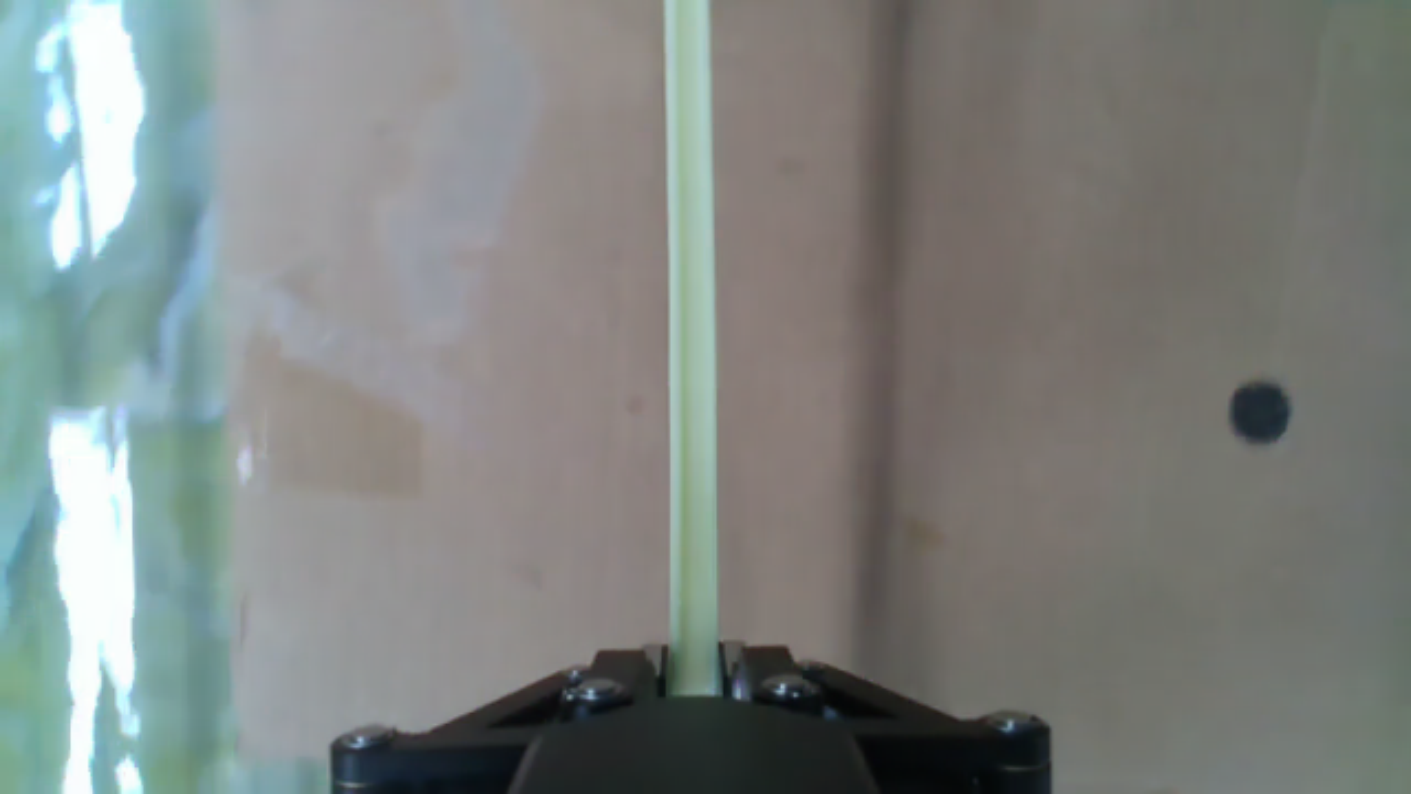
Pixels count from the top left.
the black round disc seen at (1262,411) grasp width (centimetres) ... 2.0
